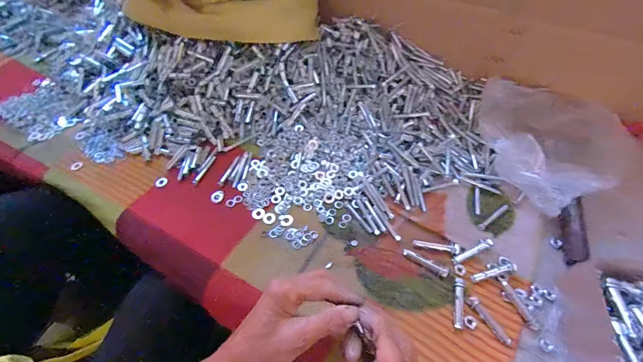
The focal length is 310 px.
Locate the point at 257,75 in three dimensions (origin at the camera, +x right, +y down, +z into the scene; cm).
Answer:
(-10.9, -17.7, 52.2)

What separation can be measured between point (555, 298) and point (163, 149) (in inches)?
22.86

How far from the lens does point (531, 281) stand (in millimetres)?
381

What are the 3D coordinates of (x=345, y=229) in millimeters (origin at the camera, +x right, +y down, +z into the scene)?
(32, 67, 423)

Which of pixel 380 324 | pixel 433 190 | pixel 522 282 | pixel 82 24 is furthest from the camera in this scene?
pixel 82 24

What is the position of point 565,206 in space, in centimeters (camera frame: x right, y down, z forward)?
(31.2, 3.2, 39.5)

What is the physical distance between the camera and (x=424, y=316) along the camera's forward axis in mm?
361

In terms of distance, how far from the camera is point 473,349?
346mm

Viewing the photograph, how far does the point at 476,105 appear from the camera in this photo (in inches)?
20.22

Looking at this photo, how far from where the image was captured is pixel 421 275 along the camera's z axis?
0.387 metres

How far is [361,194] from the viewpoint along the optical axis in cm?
44.5

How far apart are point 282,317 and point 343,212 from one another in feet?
0.659

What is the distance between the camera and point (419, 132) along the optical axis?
1.601ft

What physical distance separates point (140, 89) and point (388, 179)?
443mm

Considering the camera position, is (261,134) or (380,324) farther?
(261,134)

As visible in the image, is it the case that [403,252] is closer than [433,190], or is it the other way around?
[403,252]

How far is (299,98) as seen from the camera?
507 mm

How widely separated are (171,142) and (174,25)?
22.5 cm

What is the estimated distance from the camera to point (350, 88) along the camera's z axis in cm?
53.1

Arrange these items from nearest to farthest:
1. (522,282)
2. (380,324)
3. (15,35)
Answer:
1. (380,324)
2. (522,282)
3. (15,35)

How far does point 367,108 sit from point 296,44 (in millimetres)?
162

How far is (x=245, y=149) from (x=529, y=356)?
453 millimetres

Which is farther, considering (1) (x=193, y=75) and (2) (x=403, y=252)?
(1) (x=193, y=75)
